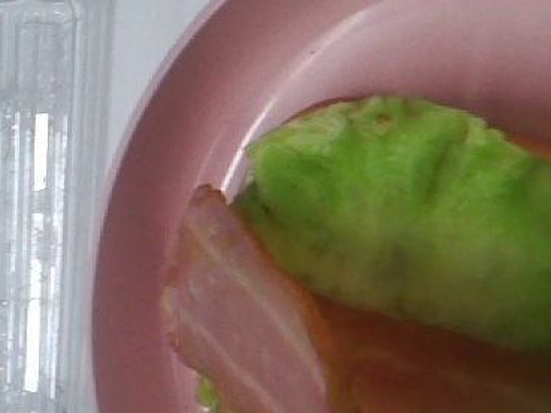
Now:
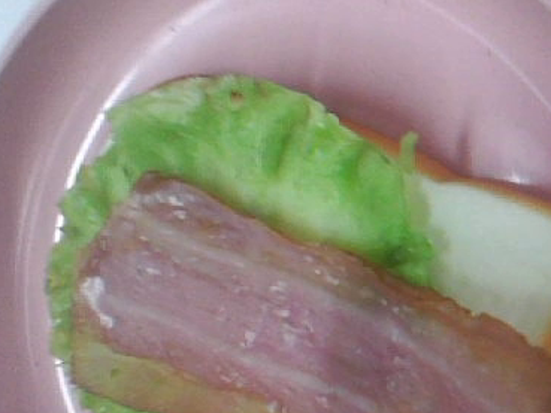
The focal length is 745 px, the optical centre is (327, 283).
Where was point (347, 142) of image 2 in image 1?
[514, 160]
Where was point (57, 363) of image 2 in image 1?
[205, 410]
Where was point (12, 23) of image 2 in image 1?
[154, 63]
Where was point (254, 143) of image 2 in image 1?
[404, 168]
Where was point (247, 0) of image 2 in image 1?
[390, 12]
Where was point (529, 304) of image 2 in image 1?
out of view
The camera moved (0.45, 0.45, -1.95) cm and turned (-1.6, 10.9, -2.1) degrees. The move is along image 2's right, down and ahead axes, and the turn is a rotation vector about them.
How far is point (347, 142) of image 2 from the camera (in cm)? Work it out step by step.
Same point in image 1: (514, 160)
Lens distortion: small
With the camera's turn undone = (514, 160) rotated by (1.6, -10.9, 2.1) degrees = (374, 147)
Shift in x = 374 - 347 = 27 px
Pixels from centre = 374 - 327 = 47 px
Depth = (focal length * move right - pixels from centre * move ahead) / shift = (745 * 0.45 - 47 * (-1.95)) / 27 = (335.25 - (-91.65)) / 27 = 426.9 / 27 = 15.8 cm
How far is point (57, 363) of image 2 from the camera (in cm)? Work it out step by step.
Same point in image 1: (205, 410)
Lens distortion: small
With the camera's turn undone = (205, 410) rotated by (1.6, -10.9, 2.1) degrees = (49, 387)
Shift in y = 387 - 363 = 24 px
Pixels from centre = 387 - 283 = 104 px
Depth = (focal length * move down - pixels from centre * move ahead) / shift = (745 * 0.45 - 104 * (-1.95)) / 24 = (335.25 - (-202.8)) / 24 = 538.05 / 24 = 22.4 cm
